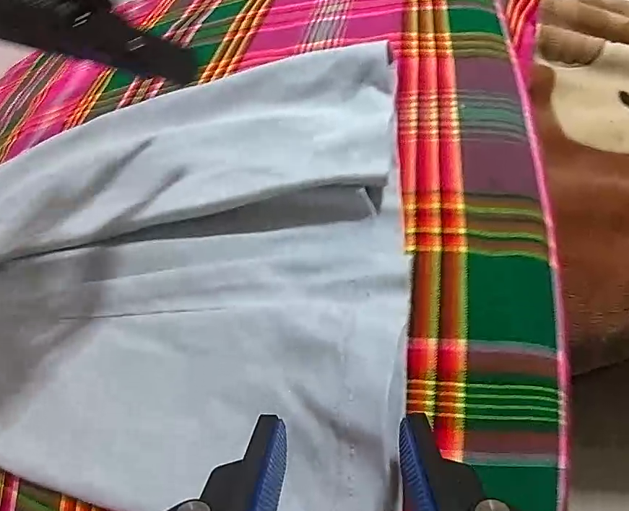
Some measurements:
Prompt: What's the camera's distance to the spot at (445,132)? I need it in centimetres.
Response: Estimated at 20.9 cm.

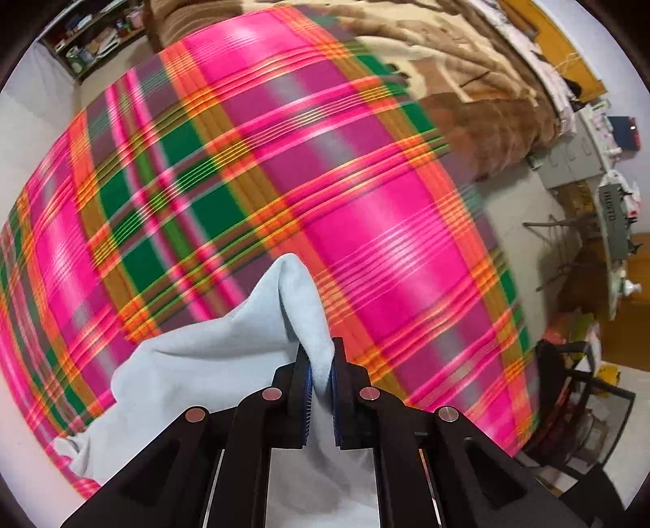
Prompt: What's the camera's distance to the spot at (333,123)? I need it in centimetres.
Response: Estimated at 21.2 cm.

